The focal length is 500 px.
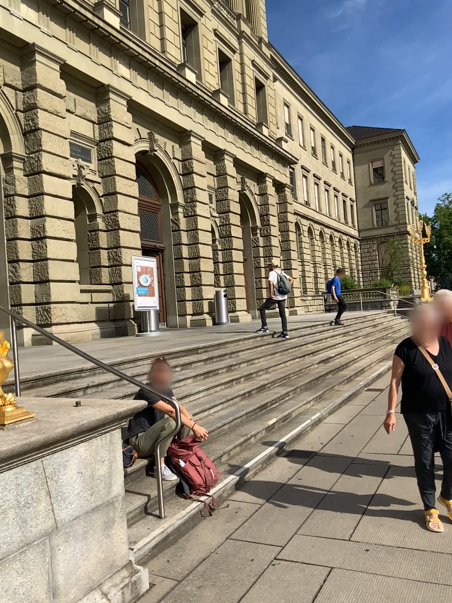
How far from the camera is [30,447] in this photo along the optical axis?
2.37 metres

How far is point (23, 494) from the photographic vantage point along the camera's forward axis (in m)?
2.41

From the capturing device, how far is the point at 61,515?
8.57 feet

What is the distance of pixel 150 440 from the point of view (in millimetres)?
4297

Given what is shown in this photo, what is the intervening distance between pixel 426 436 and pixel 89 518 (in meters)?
2.35

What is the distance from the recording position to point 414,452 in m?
3.68

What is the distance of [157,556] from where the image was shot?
3.39 m

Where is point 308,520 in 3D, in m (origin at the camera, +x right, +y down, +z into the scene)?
(0.63, 1.71, 3.80)

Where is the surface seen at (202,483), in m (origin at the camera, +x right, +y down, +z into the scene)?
(-0.19, 1.62, 4.32)

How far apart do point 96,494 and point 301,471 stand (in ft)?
7.98

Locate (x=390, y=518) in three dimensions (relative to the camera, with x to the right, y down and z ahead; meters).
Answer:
(1.24, 1.66, 3.74)

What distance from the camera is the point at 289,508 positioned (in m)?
4.04

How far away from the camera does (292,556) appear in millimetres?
3270

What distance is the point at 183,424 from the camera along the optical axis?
4410 millimetres
